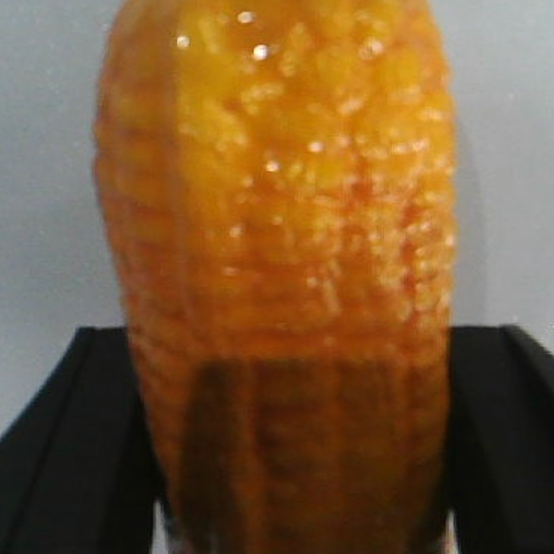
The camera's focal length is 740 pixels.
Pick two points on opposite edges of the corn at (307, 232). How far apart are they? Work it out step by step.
Physical size ≈ 4.2 cm
Opposite edges: (107, 232), (454, 232)
Size in the image = 454 - 107 = 347 px
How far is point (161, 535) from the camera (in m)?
0.12
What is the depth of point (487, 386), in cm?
9.6
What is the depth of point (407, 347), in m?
0.09
